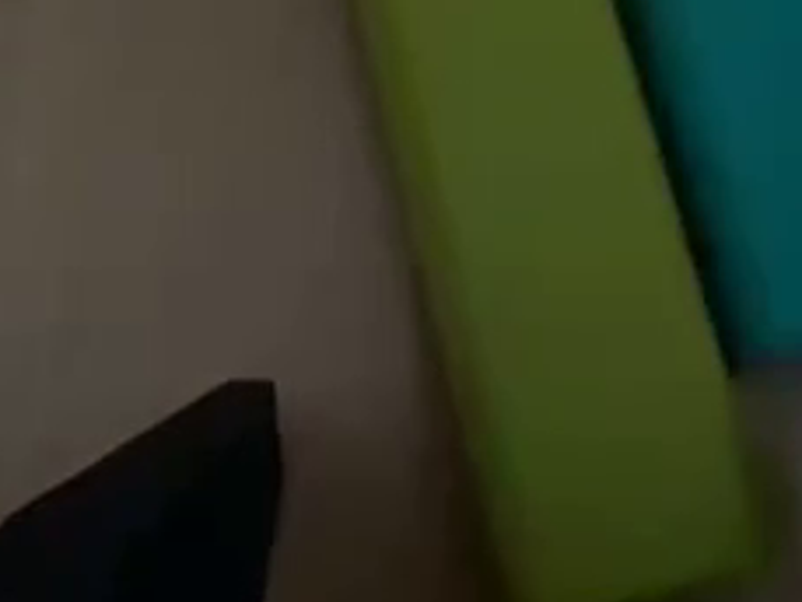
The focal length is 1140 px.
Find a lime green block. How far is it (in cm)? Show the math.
Pixel: (544, 218)
Endpoints: (422, 257), (668, 188)
Apparent size = √((668 − 422)² + (257 − 188)²) = 255 px
Actual size ≈ 2.4 cm
Distance from the camera = focal length × actual size ÷ apparent size = 1140 × 2.4 ÷ 255 = 10.7 cm
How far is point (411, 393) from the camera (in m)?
0.115
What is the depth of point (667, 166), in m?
0.114
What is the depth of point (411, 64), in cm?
11.0
